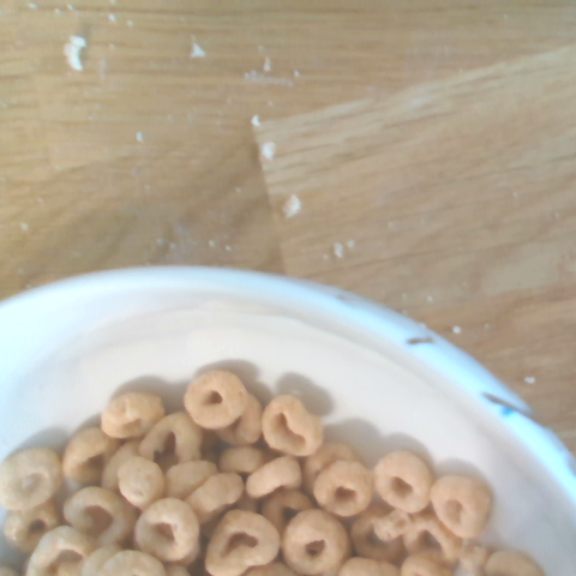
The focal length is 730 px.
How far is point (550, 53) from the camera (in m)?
0.161
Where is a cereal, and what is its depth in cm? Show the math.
Pixel: (28, 477)
Edges: (27, 449), (27, 508)
Span in the image = 508 - 449 = 59 px
Real span ≈ 1.2 cm
Depth = focal length * real span / span in the image = 730 * 1.2 / 59 = 14.8 cm
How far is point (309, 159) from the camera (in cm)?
16.7
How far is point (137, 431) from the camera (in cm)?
15.8
